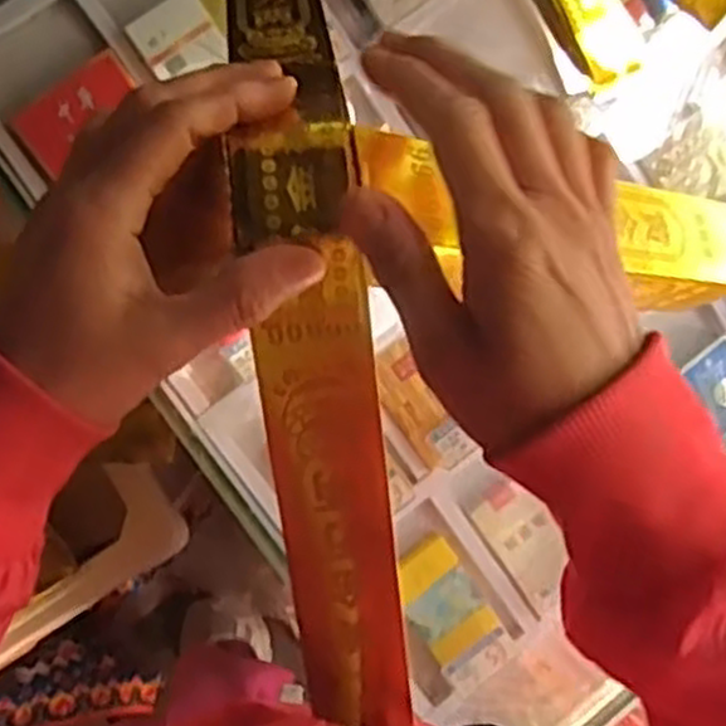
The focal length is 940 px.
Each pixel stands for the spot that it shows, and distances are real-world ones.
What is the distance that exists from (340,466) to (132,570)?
66.0cm

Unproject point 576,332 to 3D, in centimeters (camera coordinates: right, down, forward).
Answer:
(6.2, -0.9, 27.7)

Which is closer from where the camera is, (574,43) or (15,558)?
(15,558)

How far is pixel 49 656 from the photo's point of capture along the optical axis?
3.558 ft

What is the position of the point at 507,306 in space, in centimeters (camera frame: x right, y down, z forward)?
(4.2, -1.7, 27.8)

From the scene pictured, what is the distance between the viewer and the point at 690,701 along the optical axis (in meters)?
0.275

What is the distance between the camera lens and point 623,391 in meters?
0.282

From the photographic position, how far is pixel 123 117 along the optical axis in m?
0.307

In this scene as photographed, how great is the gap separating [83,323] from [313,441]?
0.313ft

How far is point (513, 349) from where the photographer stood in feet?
0.917

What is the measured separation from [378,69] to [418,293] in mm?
75

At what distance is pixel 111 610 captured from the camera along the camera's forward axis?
1282 mm

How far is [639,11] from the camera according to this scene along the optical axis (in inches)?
27.05

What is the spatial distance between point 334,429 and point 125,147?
0.124m

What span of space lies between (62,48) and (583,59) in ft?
1.118

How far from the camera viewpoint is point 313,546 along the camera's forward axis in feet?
1.180

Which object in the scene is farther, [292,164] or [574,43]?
[574,43]

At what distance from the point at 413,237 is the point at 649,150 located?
1.550ft

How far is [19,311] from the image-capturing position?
30.4cm

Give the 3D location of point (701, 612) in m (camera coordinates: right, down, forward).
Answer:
(0.094, 0.069, 0.272)
